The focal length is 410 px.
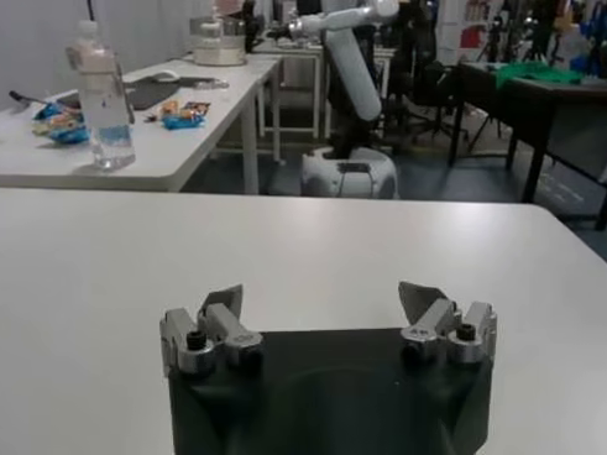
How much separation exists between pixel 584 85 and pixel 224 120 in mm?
1897

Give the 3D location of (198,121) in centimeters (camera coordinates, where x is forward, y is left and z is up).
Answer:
(103.2, 25.7, 26.0)

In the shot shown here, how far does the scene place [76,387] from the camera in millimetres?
322

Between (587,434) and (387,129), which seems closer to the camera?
(587,434)

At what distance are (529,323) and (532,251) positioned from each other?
149 mm

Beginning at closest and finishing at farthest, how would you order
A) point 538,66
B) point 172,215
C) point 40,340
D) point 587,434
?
point 587,434 → point 40,340 → point 172,215 → point 538,66

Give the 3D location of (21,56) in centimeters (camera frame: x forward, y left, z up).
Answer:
(221.1, 144.5, 88.0)

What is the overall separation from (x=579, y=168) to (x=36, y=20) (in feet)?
10.29

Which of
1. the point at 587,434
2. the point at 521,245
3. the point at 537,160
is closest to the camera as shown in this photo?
the point at 587,434

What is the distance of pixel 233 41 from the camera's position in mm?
2135

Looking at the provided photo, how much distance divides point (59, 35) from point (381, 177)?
6.738 feet

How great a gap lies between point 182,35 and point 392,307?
15.447ft

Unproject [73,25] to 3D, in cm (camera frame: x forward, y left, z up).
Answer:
(262.8, 141.3, 124.5)

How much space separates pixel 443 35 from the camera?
4628 millimetres

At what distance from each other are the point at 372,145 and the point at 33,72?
2359 mm

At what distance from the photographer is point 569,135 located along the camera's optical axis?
7.433ft

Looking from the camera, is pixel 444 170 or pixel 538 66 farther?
pixel 444 170

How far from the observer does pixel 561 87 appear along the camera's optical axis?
190.3 cm

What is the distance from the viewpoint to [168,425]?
29.1 centimetres

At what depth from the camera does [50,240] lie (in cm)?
51.9

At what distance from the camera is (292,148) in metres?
3.50

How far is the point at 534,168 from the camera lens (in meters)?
2.02
